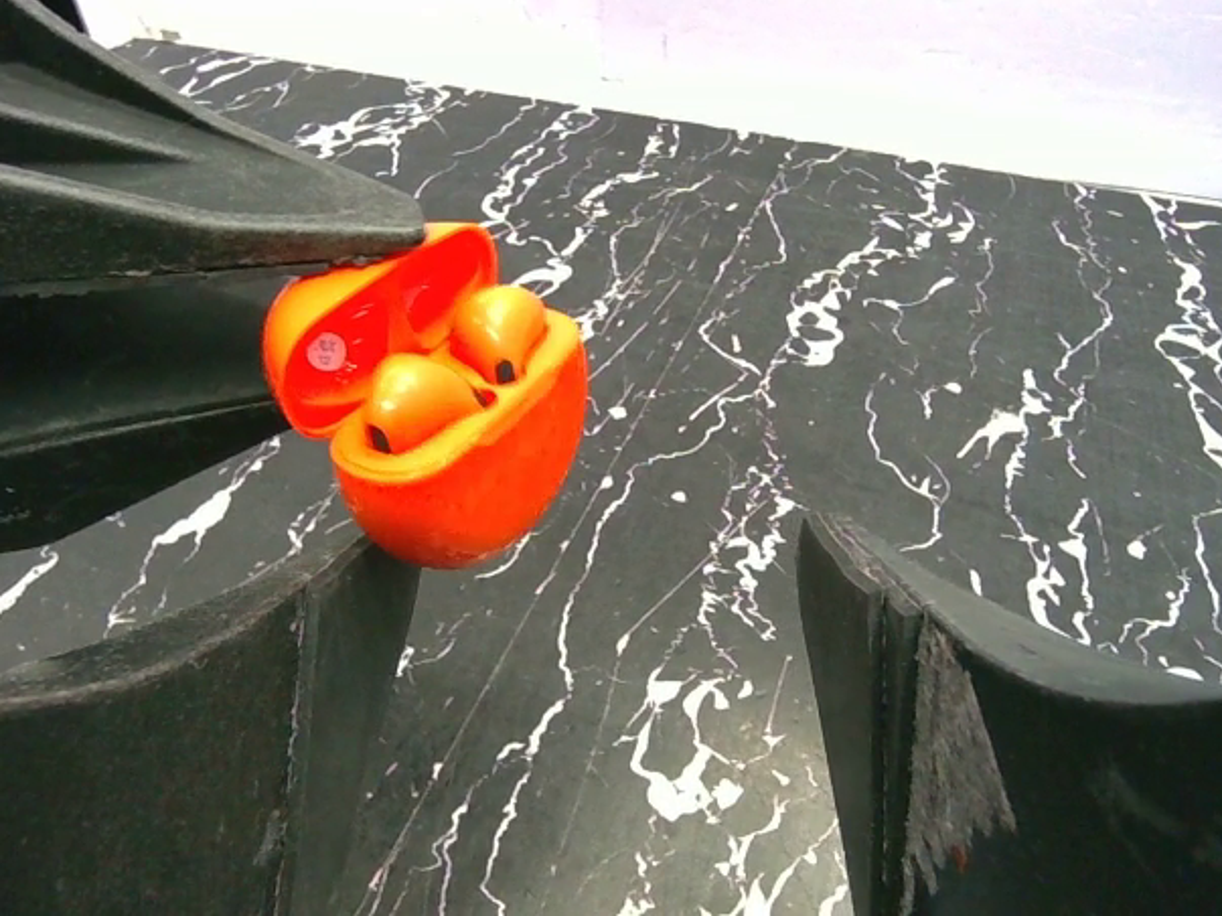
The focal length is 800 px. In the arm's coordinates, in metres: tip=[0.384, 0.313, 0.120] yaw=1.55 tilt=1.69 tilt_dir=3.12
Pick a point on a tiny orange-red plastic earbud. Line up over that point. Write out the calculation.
Tiny orange-red plastic earbud: pixel (497, 329)
Going straight down, the gripper lands at: (630, 762)
Gap right in the image ~ -0.014 m
Gap up in the image ~ 0.005 m
Image right, in the arm's axes = (cos(yaw), sin(yaw)) = (cos(1.55), sin(1.55)) = (0.021, 1.000)
Image up, in the arm's axes = (-sin(yaw), cos(yaw)) = (-1.000, 0.021)
Move = gap right * image right + gap up * image up = -0.014 * (0.021, 1.000) + 0.005 * (-1.000, 0.021) = (-0.005, -0.014) m
Goal = tip + move = (0.384, 0.313) + (-0.005, -0.014) = (0.379, 0.299) m
Distance to move = sqrt((-0.005)**2 + (-0.014)**2) = 0.015 m
Lined up before moving (within 0.02 m)? 0.015 < 0.02, so yes
